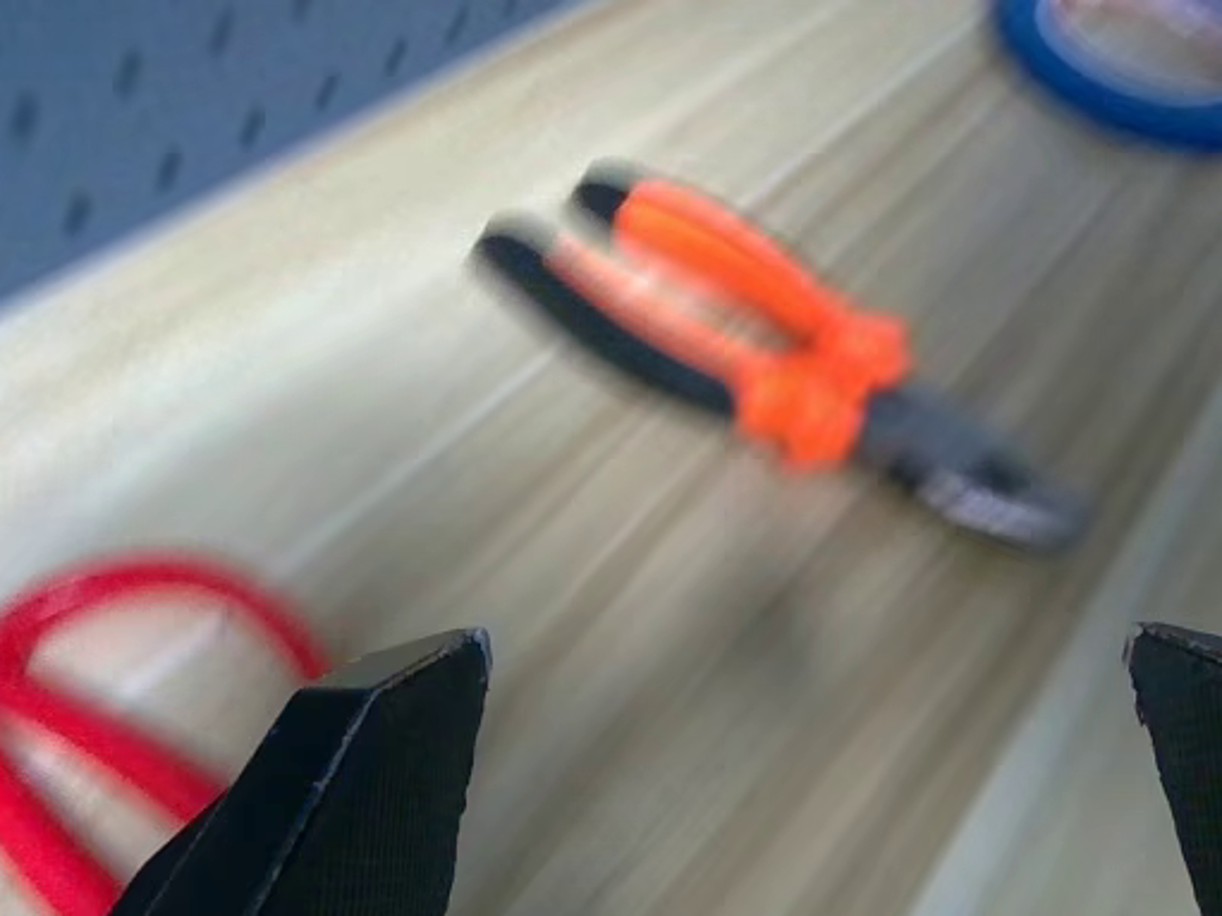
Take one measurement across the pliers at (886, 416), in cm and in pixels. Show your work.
Real span ≈ 13.8 cm
Edge pixels: (603, 247), (1079, 532)
Span in pixels = √((1079 - 603)² + (532 - 247)²) = 555 px
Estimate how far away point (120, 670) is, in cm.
17.1
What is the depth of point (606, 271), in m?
0.240
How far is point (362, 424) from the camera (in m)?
0.206
